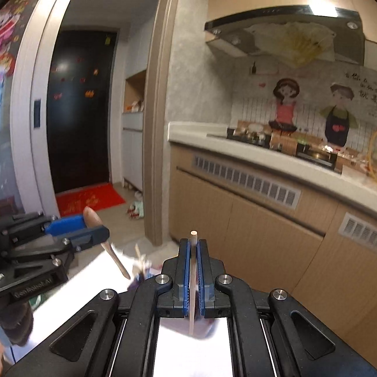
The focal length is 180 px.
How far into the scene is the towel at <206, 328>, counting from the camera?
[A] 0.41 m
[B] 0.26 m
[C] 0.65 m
B
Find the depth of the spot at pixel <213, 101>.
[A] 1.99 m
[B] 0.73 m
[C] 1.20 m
C
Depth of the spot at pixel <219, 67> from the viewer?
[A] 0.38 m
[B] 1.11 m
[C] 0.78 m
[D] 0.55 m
B
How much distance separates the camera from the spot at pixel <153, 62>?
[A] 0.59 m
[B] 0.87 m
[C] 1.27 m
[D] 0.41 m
B
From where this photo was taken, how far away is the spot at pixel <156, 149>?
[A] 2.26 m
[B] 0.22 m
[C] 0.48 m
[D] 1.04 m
D
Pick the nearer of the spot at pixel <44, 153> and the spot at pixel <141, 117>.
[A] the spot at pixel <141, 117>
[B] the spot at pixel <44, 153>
B
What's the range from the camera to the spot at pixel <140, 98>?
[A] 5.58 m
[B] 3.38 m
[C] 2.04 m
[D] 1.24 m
C
